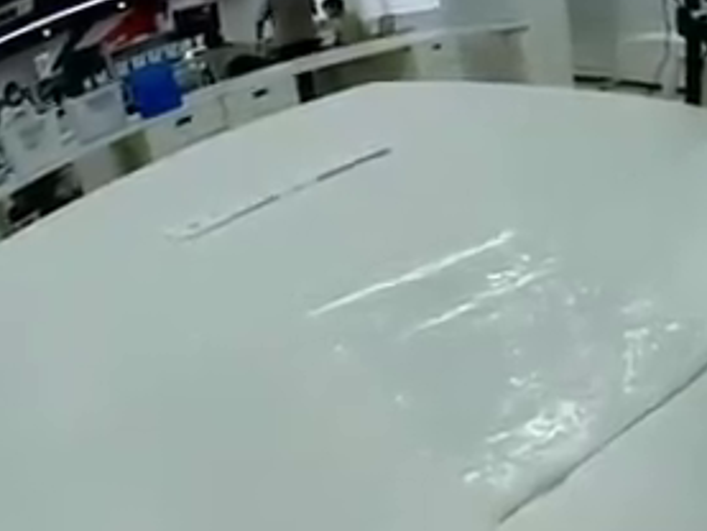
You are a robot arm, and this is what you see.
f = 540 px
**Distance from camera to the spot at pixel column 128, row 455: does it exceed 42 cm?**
No.

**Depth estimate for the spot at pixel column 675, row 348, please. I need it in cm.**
25.2 cm.

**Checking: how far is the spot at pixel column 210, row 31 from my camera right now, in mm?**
5090 mm.

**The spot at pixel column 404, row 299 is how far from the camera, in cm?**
35.5 cm.

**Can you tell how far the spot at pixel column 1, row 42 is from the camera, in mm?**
4701 mm.

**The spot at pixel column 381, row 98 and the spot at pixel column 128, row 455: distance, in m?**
1.014 m.

